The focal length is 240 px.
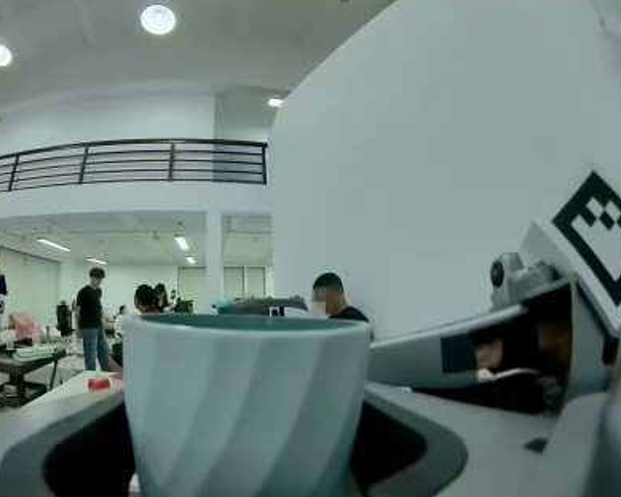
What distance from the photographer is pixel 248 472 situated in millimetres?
68

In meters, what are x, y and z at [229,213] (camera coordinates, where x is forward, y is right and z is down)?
(3.446, -1.192, -0.544)

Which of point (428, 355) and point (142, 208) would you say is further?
point (142, 208)

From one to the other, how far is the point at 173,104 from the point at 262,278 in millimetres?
4986

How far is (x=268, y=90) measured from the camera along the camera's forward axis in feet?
14.024

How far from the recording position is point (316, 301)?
1.553 meters

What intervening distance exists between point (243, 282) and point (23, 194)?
560.8cm

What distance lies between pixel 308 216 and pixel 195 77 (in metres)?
3.626

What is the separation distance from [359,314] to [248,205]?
2624mm

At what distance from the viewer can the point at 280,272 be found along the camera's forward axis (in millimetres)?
3181

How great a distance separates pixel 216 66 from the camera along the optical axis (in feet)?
11.978

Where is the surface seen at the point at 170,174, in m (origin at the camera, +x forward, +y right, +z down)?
(3.272, -2.131, -1.215)

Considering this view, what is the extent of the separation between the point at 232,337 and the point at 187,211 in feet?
11.944

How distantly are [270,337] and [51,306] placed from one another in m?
8.704

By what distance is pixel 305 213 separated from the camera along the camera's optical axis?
247.6cm

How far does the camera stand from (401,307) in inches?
50.37

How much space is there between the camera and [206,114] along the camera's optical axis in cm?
389.8

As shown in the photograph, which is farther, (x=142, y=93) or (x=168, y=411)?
(x=142, y=93)

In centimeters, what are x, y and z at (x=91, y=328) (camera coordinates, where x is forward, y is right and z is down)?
(240.6, -308.0, 115.6)

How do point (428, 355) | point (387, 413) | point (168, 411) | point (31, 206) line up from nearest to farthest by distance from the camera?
point (168, 411) < point (387, 413) < point (428, 355) < point (31, 206)

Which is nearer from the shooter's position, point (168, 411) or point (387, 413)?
point (168, 411)

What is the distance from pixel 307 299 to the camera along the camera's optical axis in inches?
92.48

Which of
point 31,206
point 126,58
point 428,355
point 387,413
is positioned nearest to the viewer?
point 387,413
